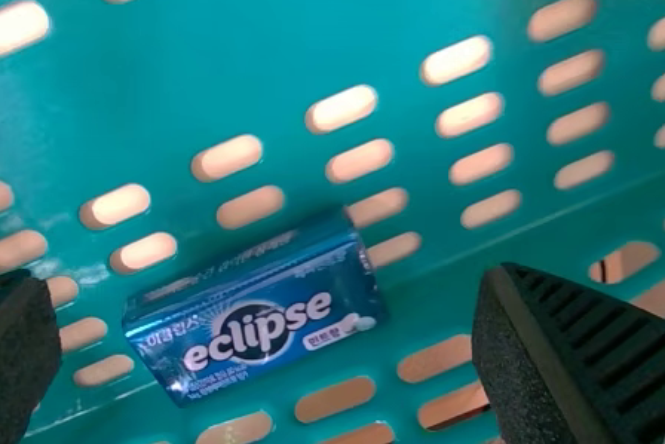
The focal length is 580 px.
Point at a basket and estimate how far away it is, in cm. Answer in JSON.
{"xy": [100, 86], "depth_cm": 16.1}
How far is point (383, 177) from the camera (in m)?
0.189
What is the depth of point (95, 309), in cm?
19.1
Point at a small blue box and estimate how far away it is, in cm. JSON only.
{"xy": [297, 293], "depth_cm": 17.6}
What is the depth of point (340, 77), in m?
0.172
